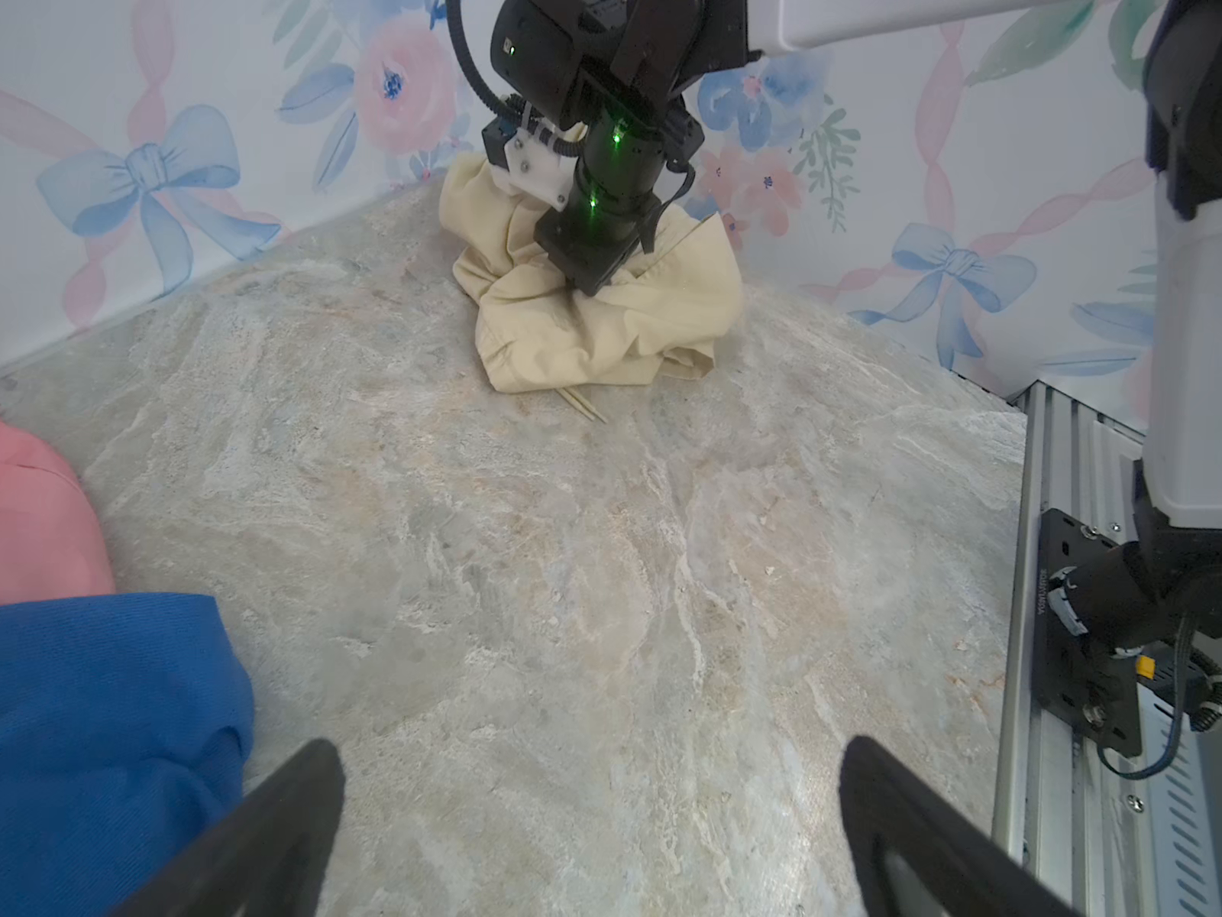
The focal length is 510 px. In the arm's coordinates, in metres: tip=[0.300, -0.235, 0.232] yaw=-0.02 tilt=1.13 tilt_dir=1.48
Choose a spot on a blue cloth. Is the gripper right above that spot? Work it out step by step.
Blue cloth: pixel (61, 720)
Where the gripper would land: (523, 844)
Error right in the picture: about -0.202 m
Error up in the picture: about 0.037 m
Picture right, in the arm's axes = (cos(yaw), sin(yaw)) = (cos(-0.02), sin(-0.02)) = (1.000, -0.020)
Picture up, in the arm's axes = (-sin(yaw), cos(yaw)) = (0.020, 1.000)
Move = error right * picture right + error up * picture up = -0.202 * (1.000, -0.020) + 0.037 * (0.020, 1.000) = (-0.201, 0.041) m
Target = tip + move = (0.300, -0.235) + (-0.201, 0.041) = (0.099, -0.194) m
Length of the move = sqrt((-0.201)^2 + 0.041^2) = 0.205 m
Lined up (within 0.02 m)? 0.205 >= 0.02, so no
